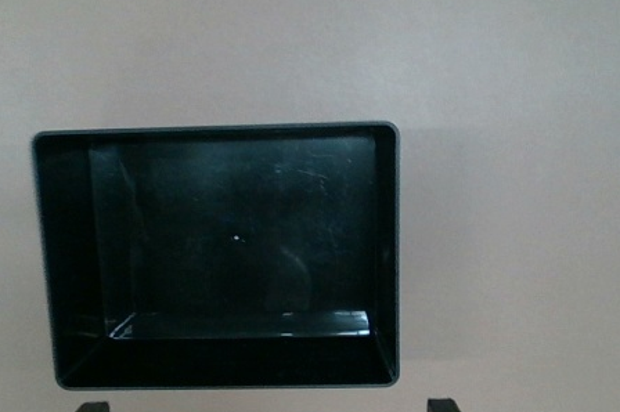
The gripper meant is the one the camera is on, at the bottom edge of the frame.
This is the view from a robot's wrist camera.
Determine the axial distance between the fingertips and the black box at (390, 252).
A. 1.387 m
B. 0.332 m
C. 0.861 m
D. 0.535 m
B

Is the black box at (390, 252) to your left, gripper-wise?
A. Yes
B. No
B

